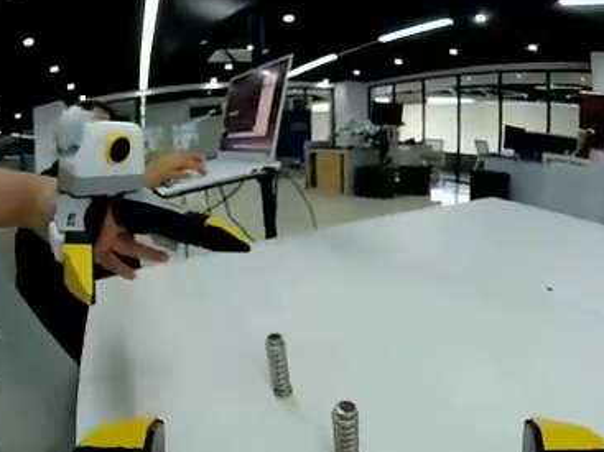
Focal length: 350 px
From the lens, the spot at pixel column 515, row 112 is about 498cm away.
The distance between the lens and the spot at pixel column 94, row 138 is 25cm.
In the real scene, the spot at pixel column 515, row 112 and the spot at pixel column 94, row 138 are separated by 636cm, point to point.
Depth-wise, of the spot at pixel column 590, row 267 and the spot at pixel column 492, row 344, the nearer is the spot at pixel column 492, row 344.
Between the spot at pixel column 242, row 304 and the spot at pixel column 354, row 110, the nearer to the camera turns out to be the spot at pixel column 242, row 304.
